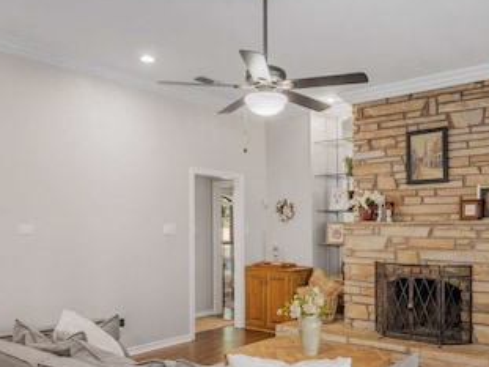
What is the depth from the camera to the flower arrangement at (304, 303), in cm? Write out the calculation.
Edges: (277, 312), (326, 306)
Real span across the view ~ 38.5 cm
Span in pixels = sqrt((326 - 277)**2 + (312 - 306)**2) = 49 px
Focal length ~ 510 px
Distance from the camera = focal length * real span / span in pixels = 510 * 38.5 / 49 = 400.7 cm
